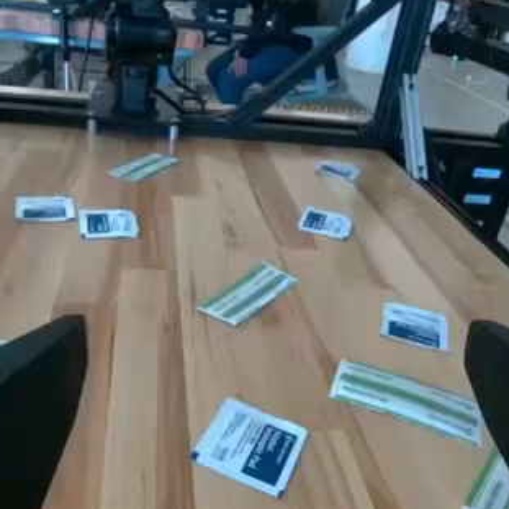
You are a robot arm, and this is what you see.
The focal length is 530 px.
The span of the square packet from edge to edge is 5 centimeters.
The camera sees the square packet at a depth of 28 centimeters.
